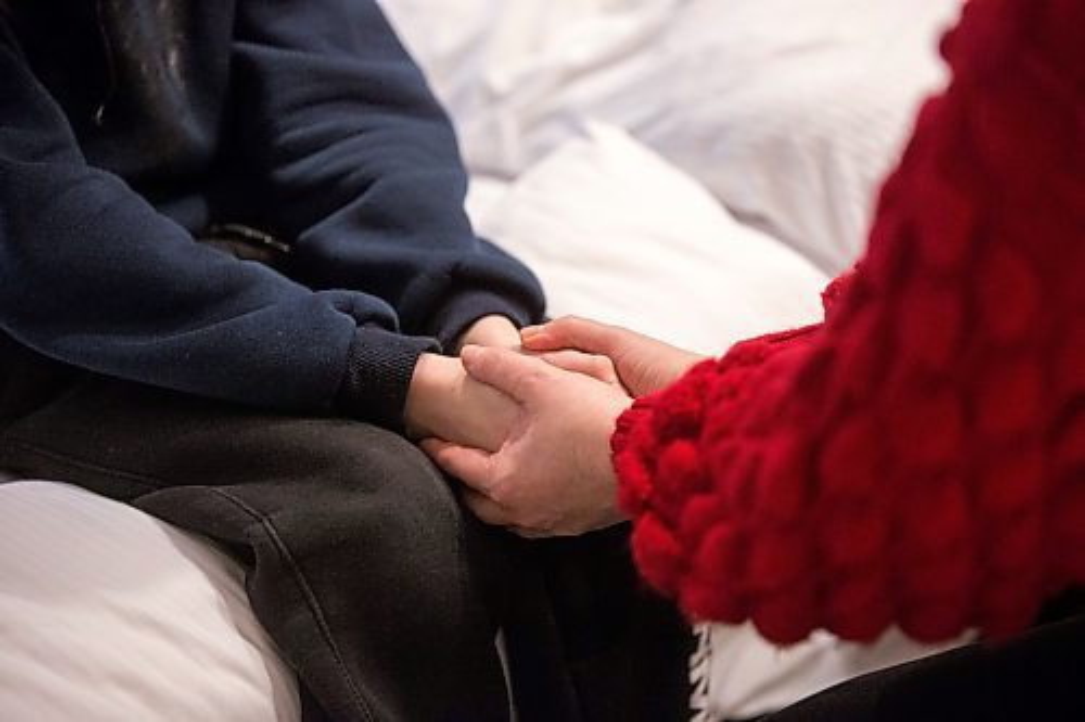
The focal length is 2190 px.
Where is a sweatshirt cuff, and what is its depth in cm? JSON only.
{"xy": [476, 311], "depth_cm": 163.9}
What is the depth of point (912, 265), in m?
1.162
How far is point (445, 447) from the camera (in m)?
1.536
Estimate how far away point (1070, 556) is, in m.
1.165
